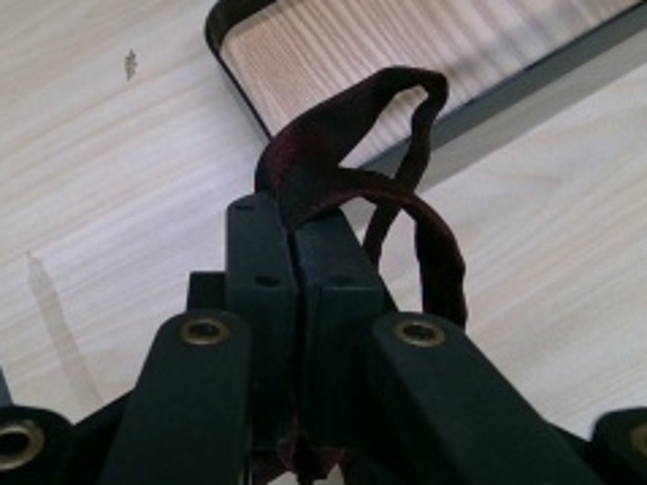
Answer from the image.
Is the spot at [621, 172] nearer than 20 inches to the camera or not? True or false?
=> True.
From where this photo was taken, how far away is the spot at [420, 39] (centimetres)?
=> 26.2
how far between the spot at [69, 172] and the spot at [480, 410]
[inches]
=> 9.6
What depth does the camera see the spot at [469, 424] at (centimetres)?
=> 6.3
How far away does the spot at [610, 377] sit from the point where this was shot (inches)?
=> 9.1
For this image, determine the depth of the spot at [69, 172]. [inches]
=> 10.3
